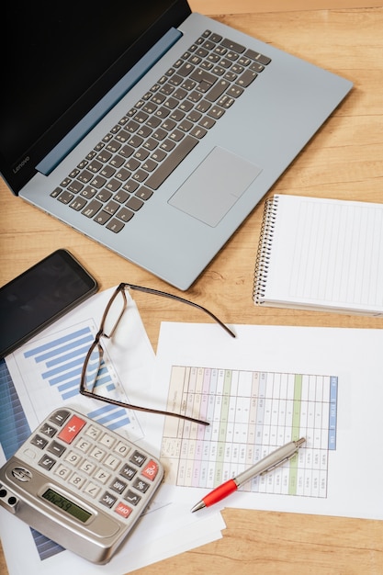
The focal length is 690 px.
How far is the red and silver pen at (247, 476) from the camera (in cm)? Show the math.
Edges: (191, 510), (305, 441)
Physical size parallel to the image plane ≈ 14.5 cm
Apparent size = √((305 - 191)² + (510 - 441)²) = 133 px
Distance = focal length × physical size / apparent size = 690 × 14.5 / 133 = 75.2 cm
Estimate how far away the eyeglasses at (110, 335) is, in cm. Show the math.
Edges: (79, 383), (209, 423)
Physical size parallel to the image plane ≈ 16.7 cm
Apparent size = √((209 - 79)² + (423 - 383)²) = 136 px
Distance = focal length × physical size / apparent size = 690 × 16.7 / 136 = 84.7 cm
